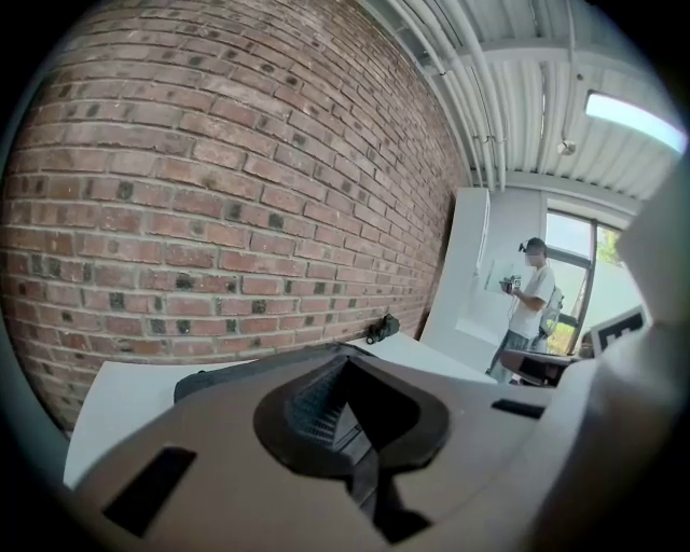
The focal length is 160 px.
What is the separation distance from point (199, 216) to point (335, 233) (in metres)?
0.382

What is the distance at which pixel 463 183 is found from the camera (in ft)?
4.806

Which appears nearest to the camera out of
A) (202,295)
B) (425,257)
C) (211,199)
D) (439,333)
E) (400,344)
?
(211,199)

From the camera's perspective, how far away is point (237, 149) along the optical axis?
0.278 m

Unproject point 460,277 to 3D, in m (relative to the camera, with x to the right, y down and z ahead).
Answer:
(0.917, 0.010, 1.114)

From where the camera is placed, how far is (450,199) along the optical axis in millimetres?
1218

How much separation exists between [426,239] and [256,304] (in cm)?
106.2

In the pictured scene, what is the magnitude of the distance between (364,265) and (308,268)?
0.260 m

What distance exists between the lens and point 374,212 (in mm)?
623

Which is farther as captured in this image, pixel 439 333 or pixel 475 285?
pixel 475 285

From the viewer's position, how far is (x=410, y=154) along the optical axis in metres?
0.691

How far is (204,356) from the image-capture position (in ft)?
1.092

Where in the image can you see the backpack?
[552, 312]

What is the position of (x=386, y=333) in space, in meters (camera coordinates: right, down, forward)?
(0.209, 0.281, 0.757)

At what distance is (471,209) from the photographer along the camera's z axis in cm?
106.4

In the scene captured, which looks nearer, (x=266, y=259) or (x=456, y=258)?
(x=266, y=259)

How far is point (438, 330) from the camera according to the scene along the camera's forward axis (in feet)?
3.955

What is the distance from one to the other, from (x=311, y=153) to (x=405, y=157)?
0.544 m
